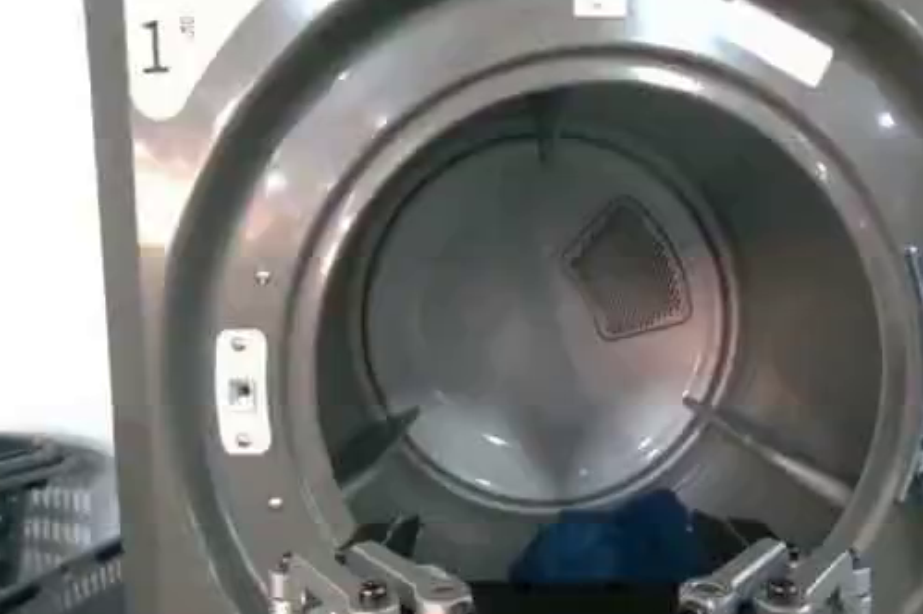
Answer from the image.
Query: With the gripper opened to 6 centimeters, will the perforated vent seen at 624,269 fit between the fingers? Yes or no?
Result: Yes
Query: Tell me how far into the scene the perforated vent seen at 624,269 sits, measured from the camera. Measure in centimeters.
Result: 15.1 centimeters from the camera.
